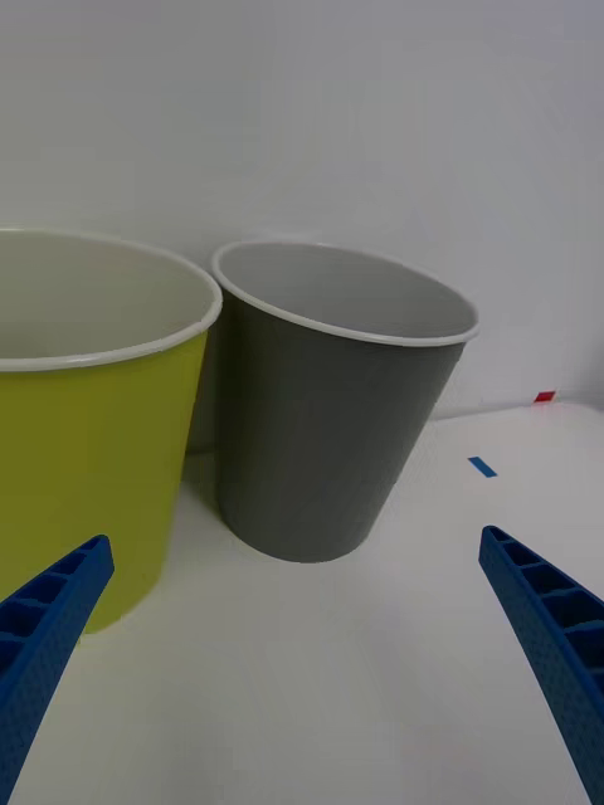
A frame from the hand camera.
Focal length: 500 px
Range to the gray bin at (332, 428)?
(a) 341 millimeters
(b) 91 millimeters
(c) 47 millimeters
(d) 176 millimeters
a
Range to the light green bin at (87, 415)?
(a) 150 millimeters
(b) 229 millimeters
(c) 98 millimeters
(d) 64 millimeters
b
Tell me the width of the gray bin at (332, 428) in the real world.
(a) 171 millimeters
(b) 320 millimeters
a
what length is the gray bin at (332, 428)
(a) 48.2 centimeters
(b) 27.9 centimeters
b
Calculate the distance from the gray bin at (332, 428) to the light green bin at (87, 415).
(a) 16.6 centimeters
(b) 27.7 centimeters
a
